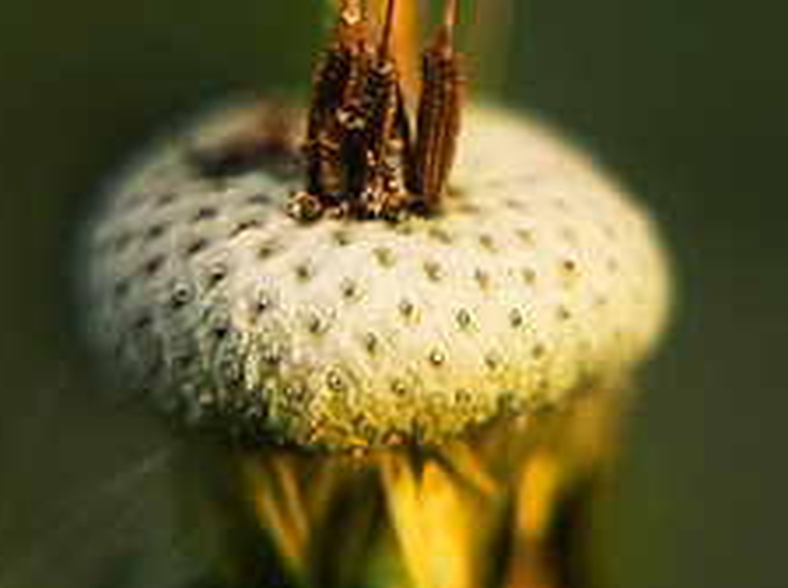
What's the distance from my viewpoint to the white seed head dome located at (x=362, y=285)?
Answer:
0.044 meters
